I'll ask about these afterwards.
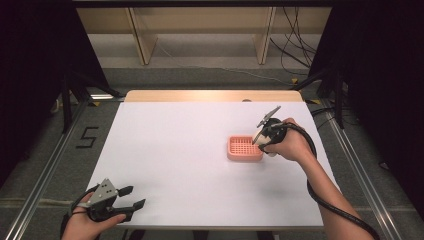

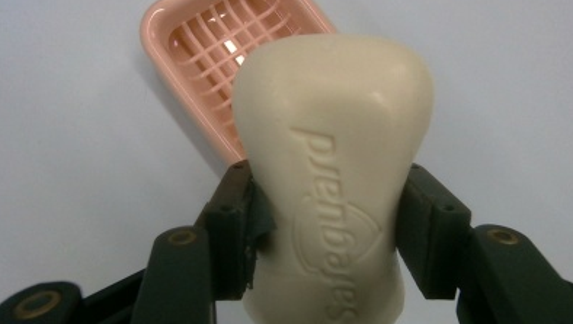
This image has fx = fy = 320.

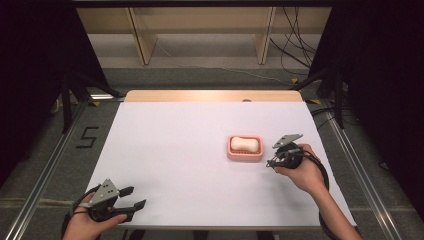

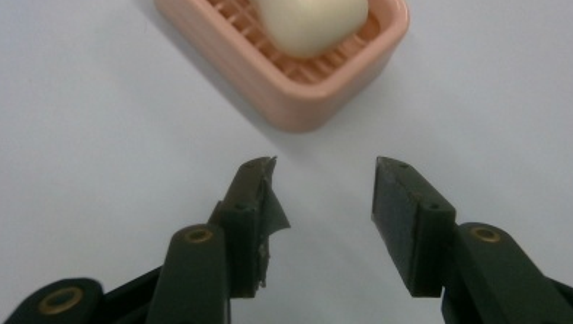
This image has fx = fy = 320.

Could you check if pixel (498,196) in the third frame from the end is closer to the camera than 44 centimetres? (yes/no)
yes

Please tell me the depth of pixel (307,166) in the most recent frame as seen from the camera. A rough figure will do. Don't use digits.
sixteen centimetres

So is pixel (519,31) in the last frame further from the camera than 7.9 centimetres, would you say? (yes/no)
yes

